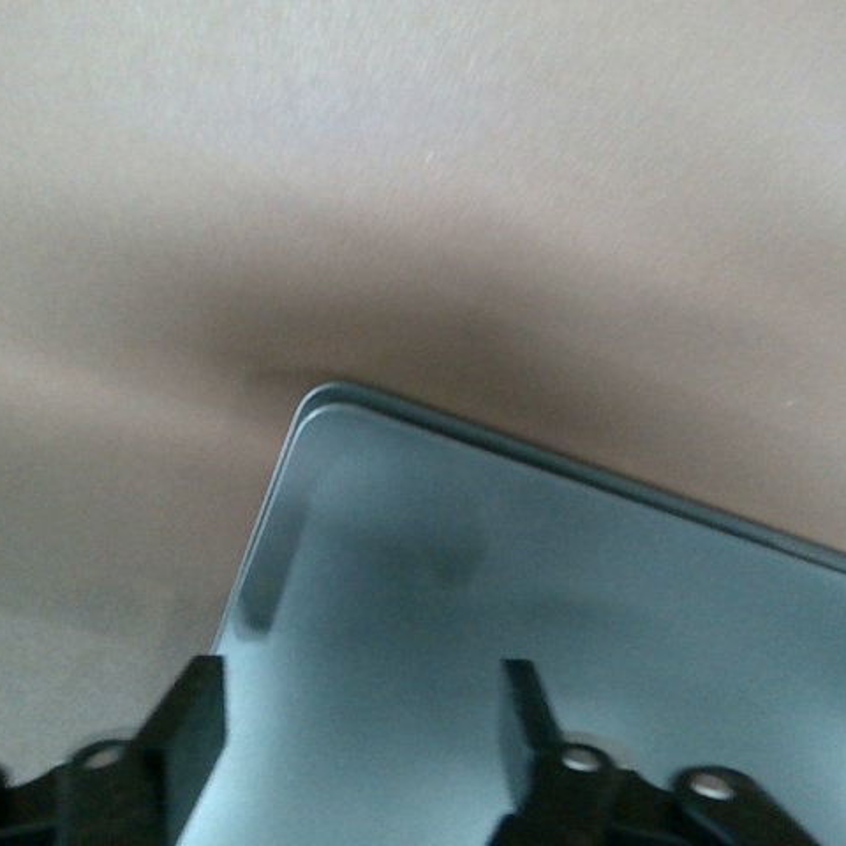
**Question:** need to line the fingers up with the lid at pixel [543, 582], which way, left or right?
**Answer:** right

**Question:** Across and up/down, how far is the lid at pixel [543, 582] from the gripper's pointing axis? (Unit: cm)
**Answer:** right by 4.6 centimetres, up by 2.3 centimetres

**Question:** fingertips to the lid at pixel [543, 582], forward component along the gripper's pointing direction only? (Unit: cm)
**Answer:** 1.2 centimetres

